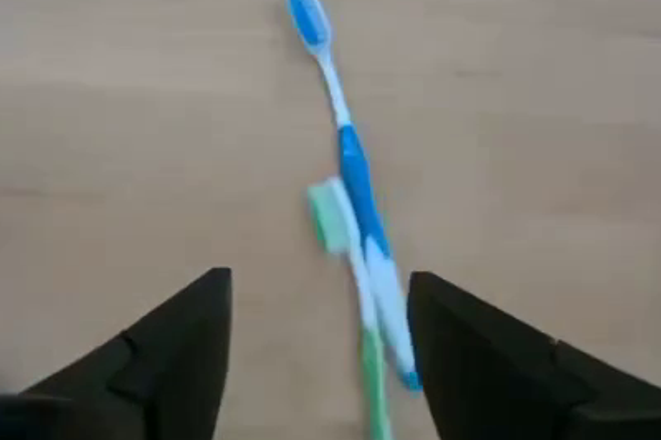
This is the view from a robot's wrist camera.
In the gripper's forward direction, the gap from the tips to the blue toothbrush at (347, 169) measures 130 millimetres.
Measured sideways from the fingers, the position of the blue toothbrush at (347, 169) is 24 millimetres right.
